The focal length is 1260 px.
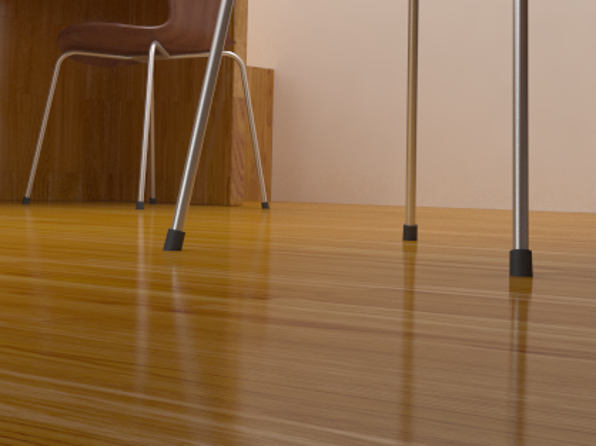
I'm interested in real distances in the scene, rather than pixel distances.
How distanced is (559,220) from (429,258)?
1.45 m

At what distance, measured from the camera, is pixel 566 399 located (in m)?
0.42

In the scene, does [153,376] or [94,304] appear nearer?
[153,376]

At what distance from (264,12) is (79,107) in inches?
36.7

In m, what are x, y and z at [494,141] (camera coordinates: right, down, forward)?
(0.54, -0.23, 3.50)

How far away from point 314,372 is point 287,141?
3502 millimetres

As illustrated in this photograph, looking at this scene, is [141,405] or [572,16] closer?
[141,405]

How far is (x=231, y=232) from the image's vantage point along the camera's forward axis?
1.59m

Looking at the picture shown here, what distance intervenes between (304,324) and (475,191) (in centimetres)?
298

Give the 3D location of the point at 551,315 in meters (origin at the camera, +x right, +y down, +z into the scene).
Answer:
(0.13, 0.05, 0.68)

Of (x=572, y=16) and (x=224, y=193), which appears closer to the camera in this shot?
(x=224, y=193)

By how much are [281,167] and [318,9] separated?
1.66ft

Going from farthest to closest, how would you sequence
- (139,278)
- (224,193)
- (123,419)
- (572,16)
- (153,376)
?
(572,16) → (224,193) → (139,278) → (153,376) → (123,419)

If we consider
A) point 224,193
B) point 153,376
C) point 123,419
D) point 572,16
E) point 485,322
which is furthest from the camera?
point 572,16

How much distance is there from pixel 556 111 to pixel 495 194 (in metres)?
0.29

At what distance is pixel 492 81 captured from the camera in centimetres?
350

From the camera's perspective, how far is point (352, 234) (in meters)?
1.64

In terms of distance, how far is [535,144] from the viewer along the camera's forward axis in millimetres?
3428

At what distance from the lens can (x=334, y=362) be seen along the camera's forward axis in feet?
1.59

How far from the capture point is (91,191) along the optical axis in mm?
3328

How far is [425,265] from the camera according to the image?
1058mm

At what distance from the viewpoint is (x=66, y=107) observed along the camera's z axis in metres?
3.24

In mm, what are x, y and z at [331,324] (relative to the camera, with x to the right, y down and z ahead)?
(16, 48, 614)
